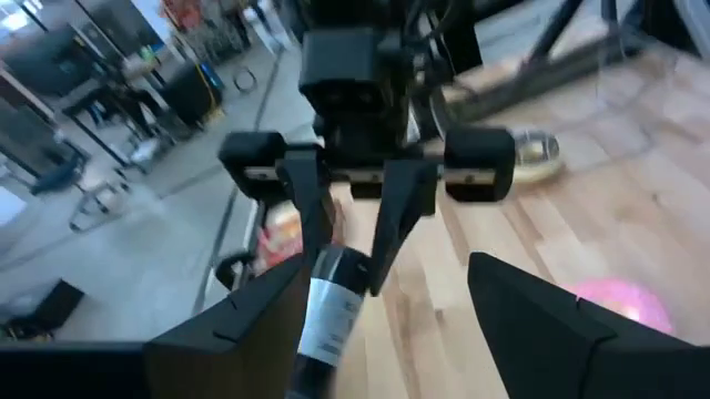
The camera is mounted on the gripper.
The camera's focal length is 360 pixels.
how far is the surface at (x=326, y=104) from the surface at (x=137, y=30) in real life
Use feet.
Answer:
approximately 18.3 feet
Tell me how far into the scene the surface at (x=159, y=206) sits, measured from the camera. Use feet.
Answer:
approximately 10.5 feet
Tell me which of the surface at (x=489, y=129) and the surface at (x=58, y=237) sits nearer to the lens.
Answer:
the surface at (x=489, y=129)
Verify: the surface at (x=184, y=283) has smaller depth from the camera than the surface at (x=144, y=222).
Answer:
yes
The surface at (x=137, y=30) and the surface at (x=326, y=104): which one is nearer to the camera?
Answer:
the surface at (x=326, y=104)
